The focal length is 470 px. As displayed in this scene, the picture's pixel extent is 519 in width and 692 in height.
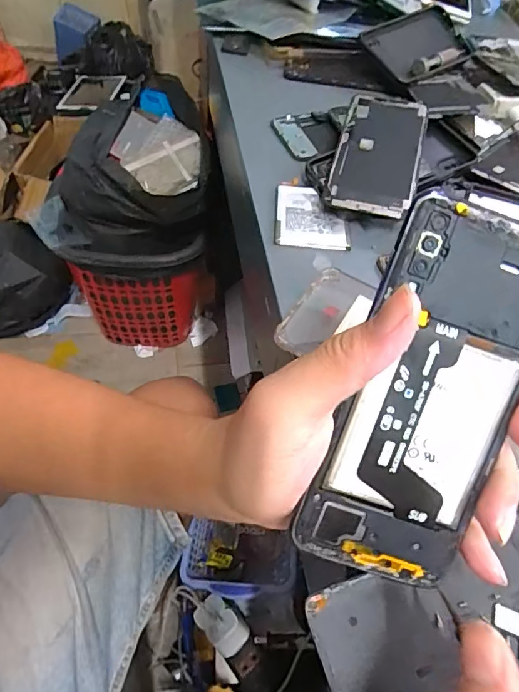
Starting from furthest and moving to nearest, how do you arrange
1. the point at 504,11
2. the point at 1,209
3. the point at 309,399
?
the point at 1,209 → the point at 504,11 → the point at 309,399

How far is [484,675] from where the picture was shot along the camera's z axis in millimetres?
157

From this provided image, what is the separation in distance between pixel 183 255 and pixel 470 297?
73.0 cm

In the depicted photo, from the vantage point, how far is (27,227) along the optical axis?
114.5 centimetres

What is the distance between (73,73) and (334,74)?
1.421 meters

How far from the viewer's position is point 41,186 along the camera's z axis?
1203 mm

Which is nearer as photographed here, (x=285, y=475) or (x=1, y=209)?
(x=285, y=475)

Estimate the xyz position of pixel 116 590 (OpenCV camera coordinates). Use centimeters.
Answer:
(-13.3, 22.6, 44.3)

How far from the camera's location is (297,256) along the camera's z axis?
37.6 cm

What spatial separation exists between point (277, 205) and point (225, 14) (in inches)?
12.65

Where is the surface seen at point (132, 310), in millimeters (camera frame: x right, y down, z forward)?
(-275, -79, 1009)

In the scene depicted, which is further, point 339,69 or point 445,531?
point 339,69

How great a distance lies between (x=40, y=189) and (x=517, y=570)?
130.5 centimetres

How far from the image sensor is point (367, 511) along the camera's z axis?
20.9 cm

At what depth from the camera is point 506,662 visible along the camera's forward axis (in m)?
0.157

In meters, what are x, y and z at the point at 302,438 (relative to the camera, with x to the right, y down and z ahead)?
(0.017, 0.035, 0.185)

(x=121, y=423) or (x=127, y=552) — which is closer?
(x=121, y=423)

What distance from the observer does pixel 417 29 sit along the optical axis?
0.538 meters

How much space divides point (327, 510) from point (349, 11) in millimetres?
594

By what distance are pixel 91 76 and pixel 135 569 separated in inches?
64.10

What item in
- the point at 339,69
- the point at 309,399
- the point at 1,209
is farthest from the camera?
the point at 1,209

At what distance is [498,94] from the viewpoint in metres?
0.485

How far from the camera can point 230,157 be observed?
0.799 meters
